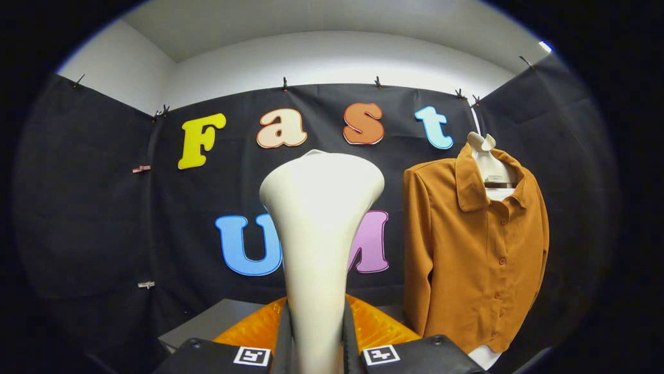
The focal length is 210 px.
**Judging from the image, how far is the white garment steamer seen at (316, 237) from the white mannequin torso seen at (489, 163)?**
The white garment steamer seen at (316, 237) and the white mannequin torso seen at (489, 163) are 47.8 cm apart.

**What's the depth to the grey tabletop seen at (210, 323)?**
The photo places the grey tabletop seen at (210, 323) at a depth of 32.5 cm.

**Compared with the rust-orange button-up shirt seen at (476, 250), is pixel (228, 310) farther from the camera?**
yes

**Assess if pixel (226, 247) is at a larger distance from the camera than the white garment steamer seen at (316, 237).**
yes

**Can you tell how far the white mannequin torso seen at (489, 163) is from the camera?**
The white mannequin torso seen at (489, 163) is at a depth of 38.9 cm.

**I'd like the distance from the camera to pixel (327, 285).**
The range from the camera to pixel (327, 285) is 10.7 cm.

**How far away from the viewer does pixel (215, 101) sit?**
Pixel (215, 101) is at a depth of 91.4 cm.

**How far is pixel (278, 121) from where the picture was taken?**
From where the picture was taken, pixel (278, 121) is about 91.0 cm away.

